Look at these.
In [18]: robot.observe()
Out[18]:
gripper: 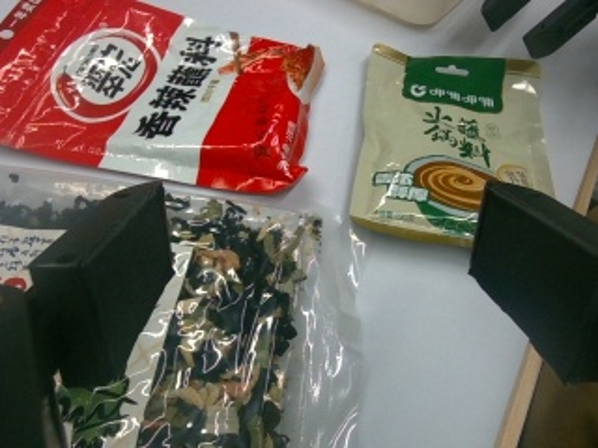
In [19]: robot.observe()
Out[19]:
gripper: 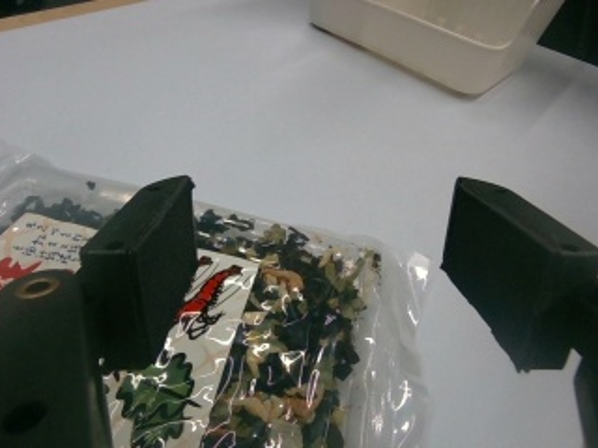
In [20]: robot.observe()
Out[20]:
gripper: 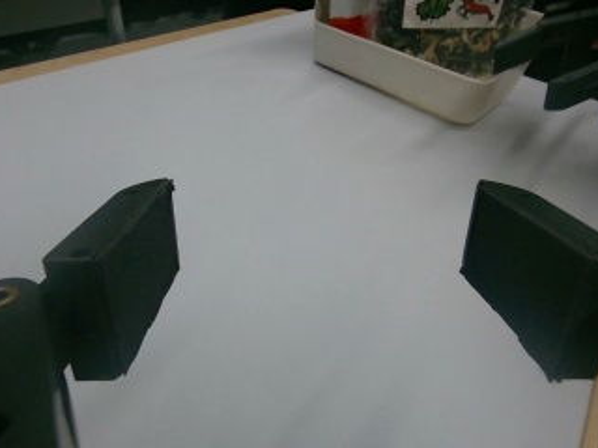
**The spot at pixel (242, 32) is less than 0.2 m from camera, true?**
nope

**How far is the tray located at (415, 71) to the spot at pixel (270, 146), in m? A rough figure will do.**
0.18

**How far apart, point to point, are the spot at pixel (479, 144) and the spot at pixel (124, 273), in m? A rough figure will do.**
0.39

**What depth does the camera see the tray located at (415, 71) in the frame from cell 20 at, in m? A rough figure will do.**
0.41

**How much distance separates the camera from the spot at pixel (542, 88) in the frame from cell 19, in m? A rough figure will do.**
0.43

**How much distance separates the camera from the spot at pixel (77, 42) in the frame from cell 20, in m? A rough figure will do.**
2.01

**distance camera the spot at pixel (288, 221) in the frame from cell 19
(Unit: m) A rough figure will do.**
0.24

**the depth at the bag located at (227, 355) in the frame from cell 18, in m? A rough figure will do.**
0.16

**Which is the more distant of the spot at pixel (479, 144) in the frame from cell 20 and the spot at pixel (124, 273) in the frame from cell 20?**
spot at pixel (479, 144) in the frame from cell 20

